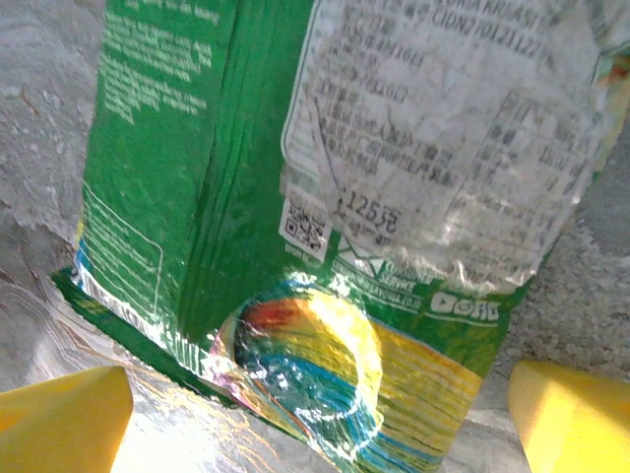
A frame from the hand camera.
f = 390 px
viewer distance to pixel <509, 386>: 4 inches
less depth (pixel <287, 409> vs pixel <303, 33>): pixel <303, 33>
depth to pixel <293, 442>: 5 inches
range to the green packet near <198, 197>: 3 inches
sensor-to-pixel <253, 93> distance: 3 inches
pixel <112, 272> depth estimate: 4 inches
